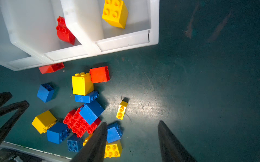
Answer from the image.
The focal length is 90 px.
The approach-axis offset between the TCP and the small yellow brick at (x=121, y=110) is 8.5 centimeters.
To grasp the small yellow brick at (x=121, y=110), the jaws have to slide left.
